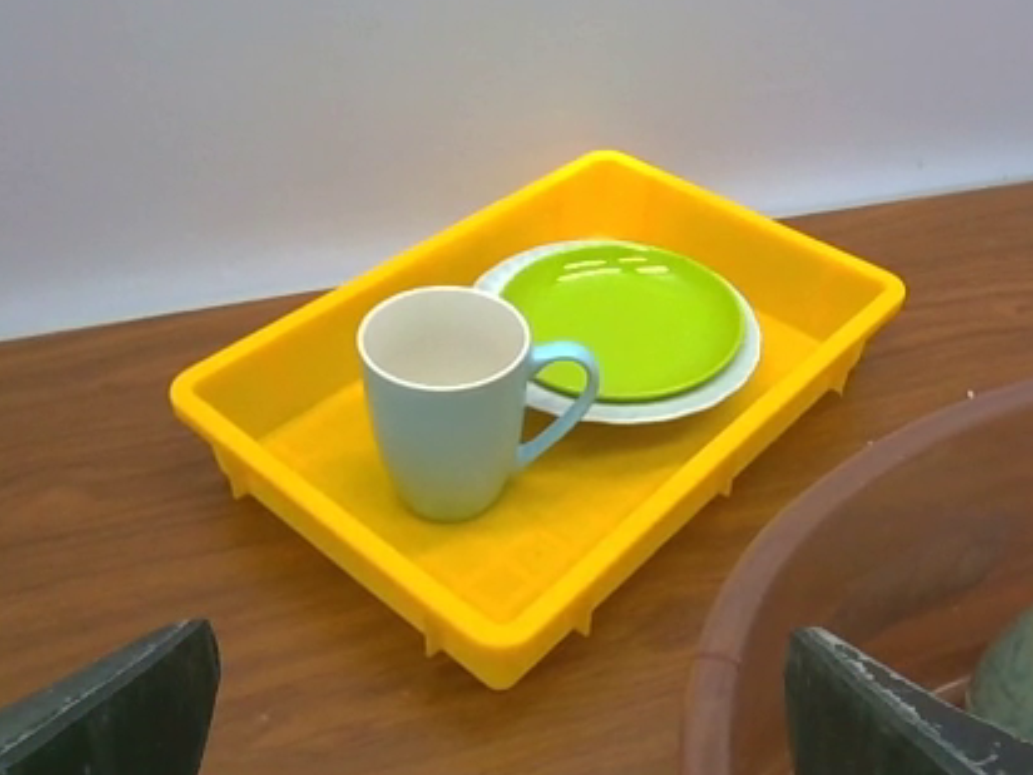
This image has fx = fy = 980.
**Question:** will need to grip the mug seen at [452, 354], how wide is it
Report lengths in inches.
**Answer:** 4.5 inches

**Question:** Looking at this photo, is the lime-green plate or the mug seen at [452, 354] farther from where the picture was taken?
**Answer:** the lime-green plate

